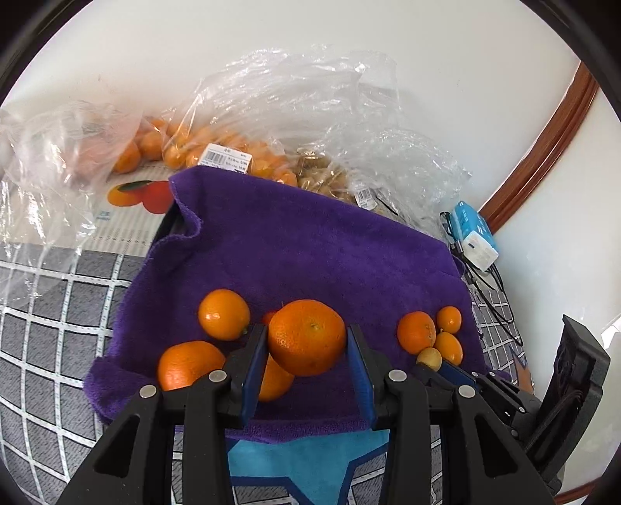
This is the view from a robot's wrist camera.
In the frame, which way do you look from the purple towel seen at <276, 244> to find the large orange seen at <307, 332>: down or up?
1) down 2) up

1) down

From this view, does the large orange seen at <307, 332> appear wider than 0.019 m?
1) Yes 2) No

1) Yes

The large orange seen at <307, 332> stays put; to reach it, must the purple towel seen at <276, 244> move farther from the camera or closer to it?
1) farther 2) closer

2) closer

